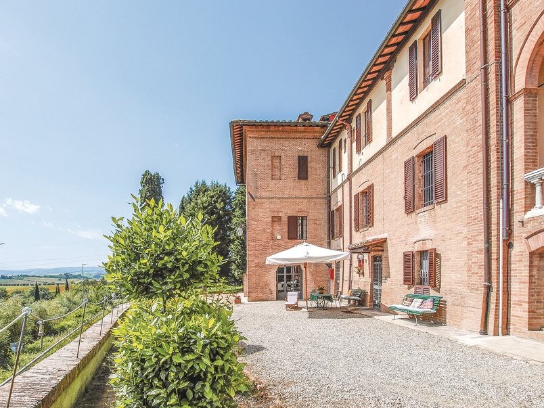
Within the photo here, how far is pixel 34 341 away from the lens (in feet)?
34.8

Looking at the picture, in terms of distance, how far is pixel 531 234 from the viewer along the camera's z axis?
7.16 meters

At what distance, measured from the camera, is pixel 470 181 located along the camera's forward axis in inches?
337

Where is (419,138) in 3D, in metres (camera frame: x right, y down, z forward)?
(3.97, -1.78, 10.91)

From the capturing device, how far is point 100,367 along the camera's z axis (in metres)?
6.05

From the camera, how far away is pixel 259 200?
19.3 metres

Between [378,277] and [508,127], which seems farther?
[378,277]

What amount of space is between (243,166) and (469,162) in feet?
57.3

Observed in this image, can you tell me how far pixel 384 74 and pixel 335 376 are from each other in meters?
10.6

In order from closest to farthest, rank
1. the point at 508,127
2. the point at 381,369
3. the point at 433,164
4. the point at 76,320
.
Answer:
the point at 381,369, the point at 508,127, the point at 433,164, the point at 76,320

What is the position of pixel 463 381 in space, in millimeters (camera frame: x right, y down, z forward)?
(2423, 2253, 5161)

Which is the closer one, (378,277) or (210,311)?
(210,311)

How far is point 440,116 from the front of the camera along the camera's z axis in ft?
32.4

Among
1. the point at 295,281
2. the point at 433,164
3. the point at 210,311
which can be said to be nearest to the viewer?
the point at 210,311

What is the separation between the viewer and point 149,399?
2732 mm

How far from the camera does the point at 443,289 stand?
31.7 feet

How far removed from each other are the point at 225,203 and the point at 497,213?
85.6 ft

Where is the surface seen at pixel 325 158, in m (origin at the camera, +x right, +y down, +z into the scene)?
(2.68, -2.32, 20.23)

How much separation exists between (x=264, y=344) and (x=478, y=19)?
7.92 metres

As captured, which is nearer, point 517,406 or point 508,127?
point 517,406

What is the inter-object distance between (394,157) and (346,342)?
6.75 meters

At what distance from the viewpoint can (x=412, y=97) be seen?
1135cm

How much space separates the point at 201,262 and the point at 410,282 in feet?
29.7
